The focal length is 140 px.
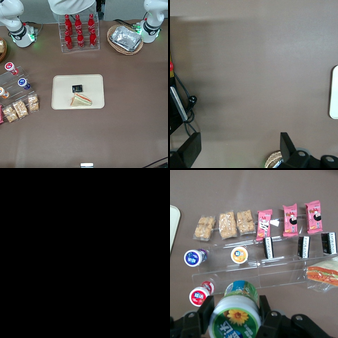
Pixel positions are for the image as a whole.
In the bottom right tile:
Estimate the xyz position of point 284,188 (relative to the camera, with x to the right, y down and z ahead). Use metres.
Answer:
(0.132, -0.281, 0.583)

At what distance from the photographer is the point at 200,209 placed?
1.902 feet

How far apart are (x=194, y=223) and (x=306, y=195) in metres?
0.503

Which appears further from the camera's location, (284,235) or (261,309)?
(284,235)

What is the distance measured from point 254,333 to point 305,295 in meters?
0.561

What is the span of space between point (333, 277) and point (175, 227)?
24.83 inches

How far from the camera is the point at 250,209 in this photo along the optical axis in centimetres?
58.6

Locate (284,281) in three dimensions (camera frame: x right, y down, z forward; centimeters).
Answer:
(13.9, 12.4, 61.8)

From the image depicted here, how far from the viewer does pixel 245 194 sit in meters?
0.580

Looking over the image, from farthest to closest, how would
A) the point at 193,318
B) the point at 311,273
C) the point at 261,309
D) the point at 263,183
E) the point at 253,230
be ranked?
the point at 263,183
the point at 253,230
the point at 311,273
the point at 261,309
the point at 193,318

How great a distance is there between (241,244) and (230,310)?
474mm

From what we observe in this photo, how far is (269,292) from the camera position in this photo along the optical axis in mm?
624

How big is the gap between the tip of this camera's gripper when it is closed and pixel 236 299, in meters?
0.016

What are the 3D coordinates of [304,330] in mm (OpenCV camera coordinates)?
(33, 49, 88)

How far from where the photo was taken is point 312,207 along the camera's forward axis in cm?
53.2

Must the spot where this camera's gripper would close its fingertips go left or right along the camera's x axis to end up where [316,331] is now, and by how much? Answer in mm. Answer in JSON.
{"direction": "right", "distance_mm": 58}

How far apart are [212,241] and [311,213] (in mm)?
424

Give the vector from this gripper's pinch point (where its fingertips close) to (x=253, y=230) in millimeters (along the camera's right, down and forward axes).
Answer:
(18, -149, 386)

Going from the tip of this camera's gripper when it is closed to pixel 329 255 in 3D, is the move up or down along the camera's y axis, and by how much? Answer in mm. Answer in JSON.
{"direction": "up", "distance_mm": 47}

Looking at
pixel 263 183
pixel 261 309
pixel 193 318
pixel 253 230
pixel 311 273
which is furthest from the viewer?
pixel 263 183

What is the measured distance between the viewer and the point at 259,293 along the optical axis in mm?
624

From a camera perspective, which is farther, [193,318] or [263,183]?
[263,183]

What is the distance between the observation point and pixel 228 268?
1.990 feet

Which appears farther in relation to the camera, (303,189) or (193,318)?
(303,189)

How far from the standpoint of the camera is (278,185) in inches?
22.89

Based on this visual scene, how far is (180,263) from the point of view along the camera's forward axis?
599mm

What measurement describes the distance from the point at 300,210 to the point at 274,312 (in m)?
0.572
